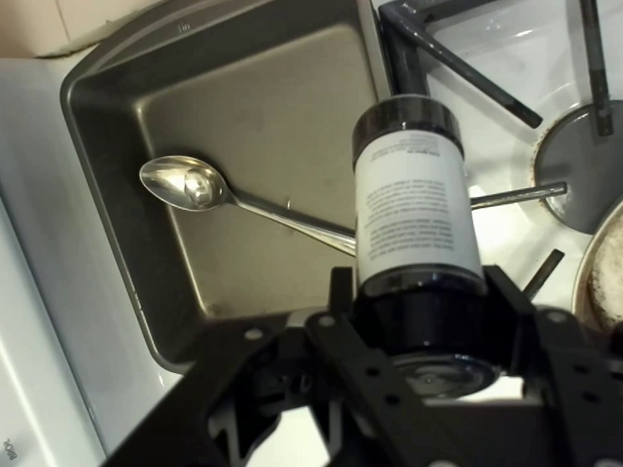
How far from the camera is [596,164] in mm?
277

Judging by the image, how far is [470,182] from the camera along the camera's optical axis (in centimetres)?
33.0

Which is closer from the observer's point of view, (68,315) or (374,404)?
(374,404)

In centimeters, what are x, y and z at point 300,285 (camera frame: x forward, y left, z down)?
(34.8, 0.8, 3.8)

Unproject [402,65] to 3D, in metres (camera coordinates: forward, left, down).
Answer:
(0.301, -0.058, -0.107)

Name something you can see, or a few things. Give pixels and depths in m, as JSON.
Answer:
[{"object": "tilted labelled jar", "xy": [419, 202], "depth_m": 0.150}, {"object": "baking pan", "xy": [270, 124], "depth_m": 0.325}]

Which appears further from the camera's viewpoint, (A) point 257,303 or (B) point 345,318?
(A) point 257,303

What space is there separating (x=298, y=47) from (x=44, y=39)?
227 millimetres

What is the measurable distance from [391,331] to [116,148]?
11.26 inches

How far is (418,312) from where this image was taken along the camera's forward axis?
12.6 cm

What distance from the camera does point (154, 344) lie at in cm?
35.1

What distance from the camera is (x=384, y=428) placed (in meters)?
0.08

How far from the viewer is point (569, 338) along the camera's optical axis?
0.368ft

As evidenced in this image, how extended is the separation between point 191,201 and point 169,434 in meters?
0.27

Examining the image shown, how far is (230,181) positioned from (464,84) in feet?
0.58

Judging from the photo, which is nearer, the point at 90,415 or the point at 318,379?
the point at 318,379

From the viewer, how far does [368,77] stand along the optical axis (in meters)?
0.29

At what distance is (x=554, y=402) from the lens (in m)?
0.09
